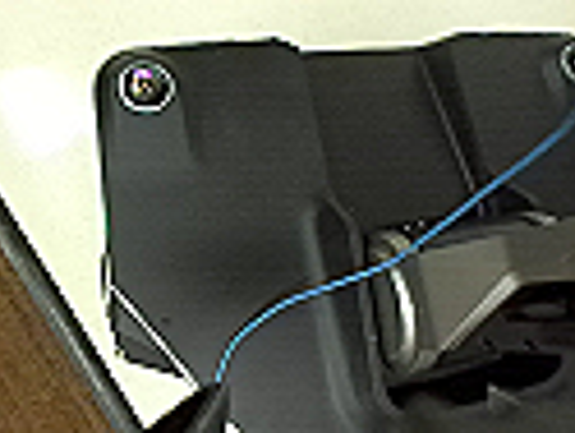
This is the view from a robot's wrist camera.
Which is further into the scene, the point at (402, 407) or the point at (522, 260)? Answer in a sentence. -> Seen from the camera, of the point at (402, 407) and the point at (522, 260) the further one is the point at (402, 407).
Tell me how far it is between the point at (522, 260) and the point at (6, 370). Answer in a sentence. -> The point at (522, 260) and the point at (6, 370) are 27.7 inches apart.
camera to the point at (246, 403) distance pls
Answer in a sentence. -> The camera's distance to the point at (246, 403) comes out to 13.1 inches.
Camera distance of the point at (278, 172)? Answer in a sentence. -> The estimated depth of the point at (278, 172) from the camera is 16.7 inches.
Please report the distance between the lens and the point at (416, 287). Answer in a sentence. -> The camera's distance to the point at (416, 287) comes out to 11.8 inches.
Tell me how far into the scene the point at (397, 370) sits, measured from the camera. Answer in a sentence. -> Relative to the camera, the point at (397, 370) sits at a depth of 12.7 inches.
